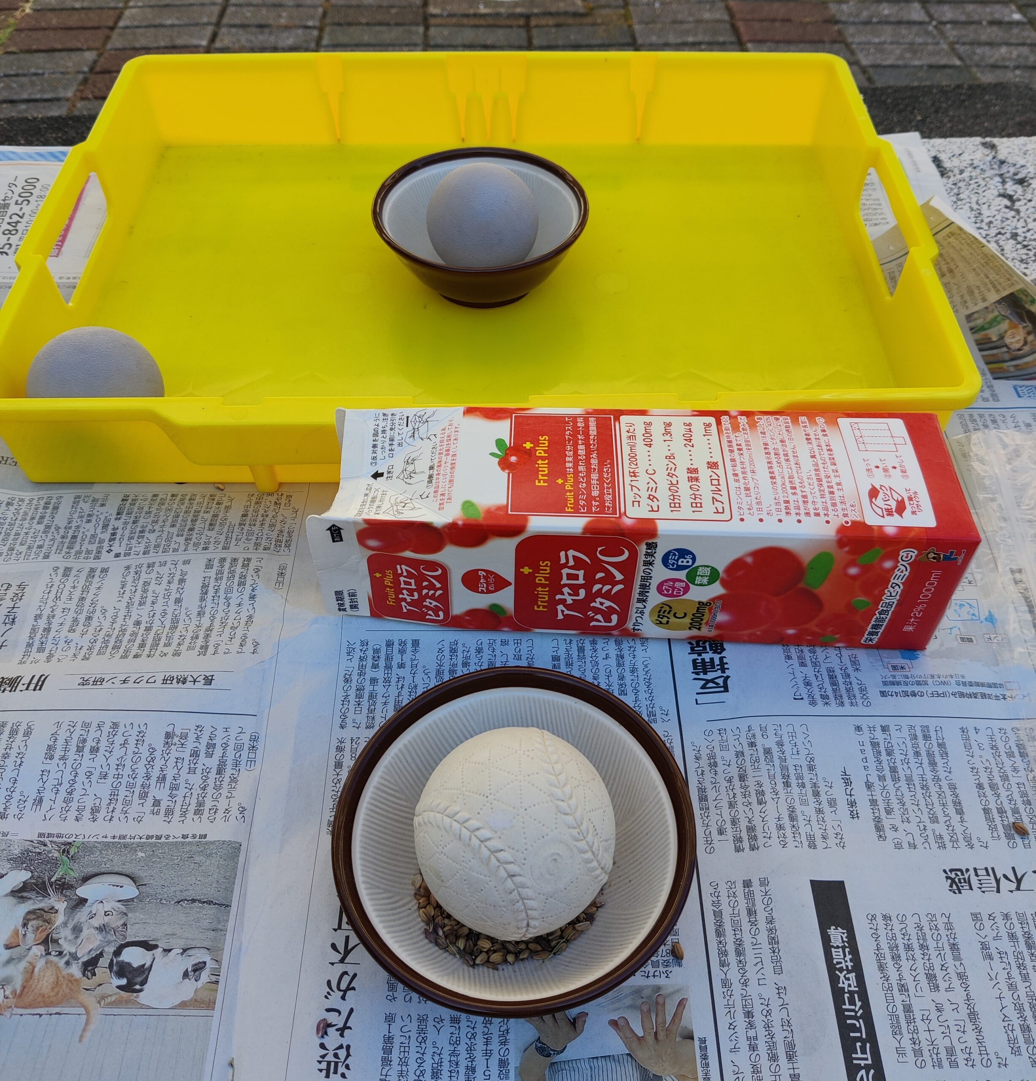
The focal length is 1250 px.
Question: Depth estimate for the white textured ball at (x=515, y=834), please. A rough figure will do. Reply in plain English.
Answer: The camera is 422 millimeters from the white textured ball at (x=515, y=834).

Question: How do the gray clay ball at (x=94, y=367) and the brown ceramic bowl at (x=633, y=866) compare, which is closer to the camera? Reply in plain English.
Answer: Should be the brown ceramic bowl.

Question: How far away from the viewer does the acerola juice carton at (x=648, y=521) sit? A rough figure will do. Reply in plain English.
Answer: About 479 millimeters from the camera.

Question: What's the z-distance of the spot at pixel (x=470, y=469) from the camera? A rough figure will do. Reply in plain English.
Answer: Somewhere near 496 millimeters.

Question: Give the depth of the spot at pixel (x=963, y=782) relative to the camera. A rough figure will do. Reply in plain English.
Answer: Close to 496 millimeters.

